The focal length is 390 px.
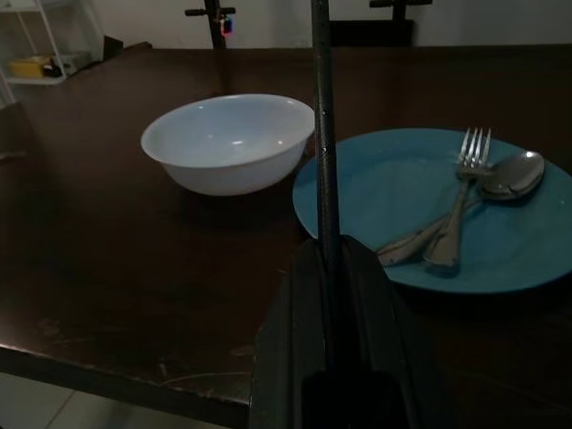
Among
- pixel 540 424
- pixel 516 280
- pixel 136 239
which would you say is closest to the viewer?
pixel 540 424

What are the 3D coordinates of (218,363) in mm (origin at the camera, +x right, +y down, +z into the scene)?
(-33, 71, 189)

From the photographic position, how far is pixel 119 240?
0.277 m

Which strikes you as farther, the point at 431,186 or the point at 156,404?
the point at 431,186

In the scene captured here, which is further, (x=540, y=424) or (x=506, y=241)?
(x=506, y=241)

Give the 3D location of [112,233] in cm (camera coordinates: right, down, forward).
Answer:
(-12.6, 1.4, 28.5)

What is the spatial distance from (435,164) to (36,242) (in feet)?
1.018

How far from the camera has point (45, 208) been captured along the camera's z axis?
322mm

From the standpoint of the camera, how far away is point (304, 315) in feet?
0.247

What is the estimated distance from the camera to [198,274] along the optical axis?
242 mm

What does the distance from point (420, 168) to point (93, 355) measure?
25.7 cm

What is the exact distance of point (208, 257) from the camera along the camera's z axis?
25.4 cm

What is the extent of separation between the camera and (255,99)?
367 mm

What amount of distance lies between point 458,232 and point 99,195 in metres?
0.281

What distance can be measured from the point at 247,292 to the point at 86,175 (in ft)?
0.749

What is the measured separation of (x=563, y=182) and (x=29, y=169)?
1.516 feet

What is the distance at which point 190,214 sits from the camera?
29.5cm

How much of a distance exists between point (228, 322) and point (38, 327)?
107mm

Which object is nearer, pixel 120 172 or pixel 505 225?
pixel 505 225

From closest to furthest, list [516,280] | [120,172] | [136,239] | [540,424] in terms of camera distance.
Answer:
[540,424]
[516,280]
[136,239]
[120,172]

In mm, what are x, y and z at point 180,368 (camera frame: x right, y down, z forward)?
(-51, 74, 188)

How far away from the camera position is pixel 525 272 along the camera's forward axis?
204 mm

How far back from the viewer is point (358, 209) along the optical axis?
0.275 m
